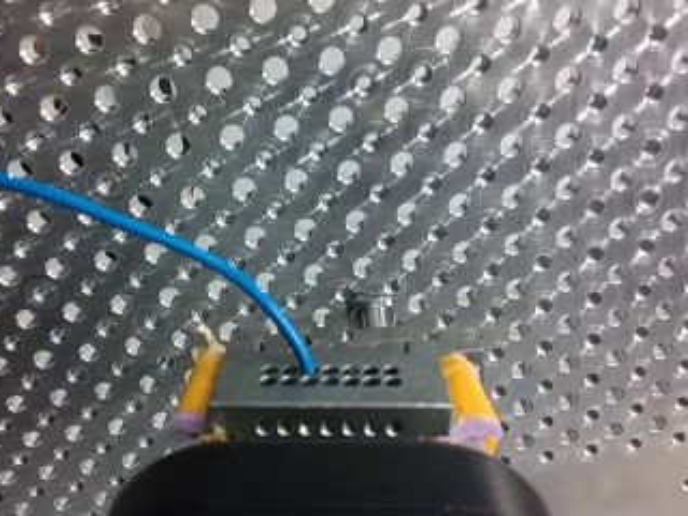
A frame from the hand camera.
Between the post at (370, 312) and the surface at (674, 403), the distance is 14.7 centimeters.
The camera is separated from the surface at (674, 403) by 29.4 centimeters.
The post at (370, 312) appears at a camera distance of 26.1 centimeters.
